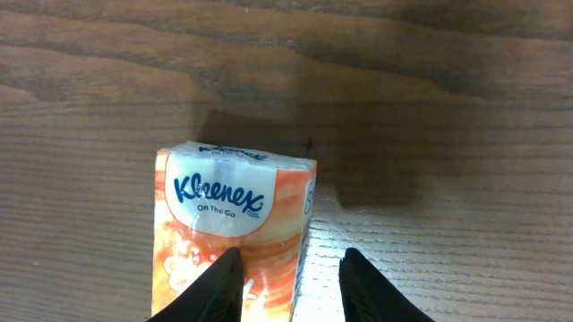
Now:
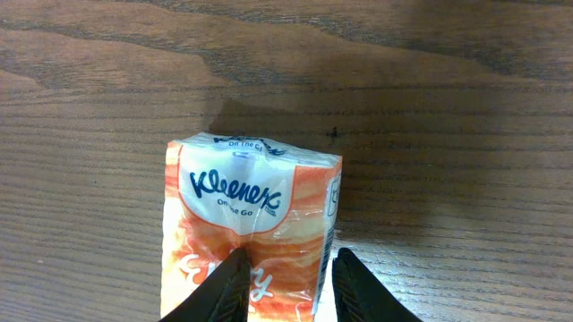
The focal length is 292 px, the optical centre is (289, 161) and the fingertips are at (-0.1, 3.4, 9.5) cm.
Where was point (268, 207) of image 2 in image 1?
[250, 210]
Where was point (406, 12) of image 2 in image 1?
[369, 38]
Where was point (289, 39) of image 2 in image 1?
[268, 60]
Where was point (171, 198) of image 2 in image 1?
[159, 201]
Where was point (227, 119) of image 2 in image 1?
[213, 130]
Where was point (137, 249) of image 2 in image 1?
[130, 251]
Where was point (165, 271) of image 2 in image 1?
[154, 271]
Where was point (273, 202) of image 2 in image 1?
[256, 205]
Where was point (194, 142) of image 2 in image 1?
[181, 150]
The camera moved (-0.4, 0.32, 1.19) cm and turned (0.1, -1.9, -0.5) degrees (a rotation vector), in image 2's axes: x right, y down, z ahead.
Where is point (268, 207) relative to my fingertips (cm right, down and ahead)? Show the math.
Same point in image 1: (250, 210)
Lens distortion: small, but the point shifts too little to triangulate reliably
Depth by eye ~ 8.0 cm
Right of the camera = (x - centre x) * depth / focal length = (268 - 289) * 8.0 / 292 = -0.6 cm
Down from the camera = (y - centre y) * depth / focal length = (207 - 161) * 8.0 / 292 = 1.3 cm
From the fingertips = (right, down, depth) - fingertips = (-0.6, 1.3, 8.0) - (-0.1, 3.4, 9.5) = (-0.5, -2.1, -1.5) cm
Would the fingertips close on that exact spot? no
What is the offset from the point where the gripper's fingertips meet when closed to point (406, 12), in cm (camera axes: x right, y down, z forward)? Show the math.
Same point in image 1: (369, 38)
Lens distortion: small
Corrected for the turn = (369, 38) rotated by (-0.1, 1.9, 0.5) degrees = (381, 38)
Shift in y = 38 - 12 = 26 px
Pixels from centre = 38 - 161 = -123 px
Depth = (focal length * move down - pixels from centre * move ahead) / shift = (292 * 0.32 - (-123) * 1.19) / 26 = (93.44 - (-146.37)) / 26 = 239.81 / 26 = 9.2 cm
Right of the camera = (x - centre x) * depth / focal length = (406 - 289) * 9.2 / 292 = 3.7 cm
Down from the camera = (y - centre y) * depth / focal length = (12 - 161) * 9.2 / 292 = -4.7 cm
From the fingertips = (right, down, depth) - fingertips = (3.7, -4.7, 9.2) - (-0.1, 3.4, 9.5) = (3.8, -8.1, -0.3) cm
Would the fingertips close on that exact spot? no
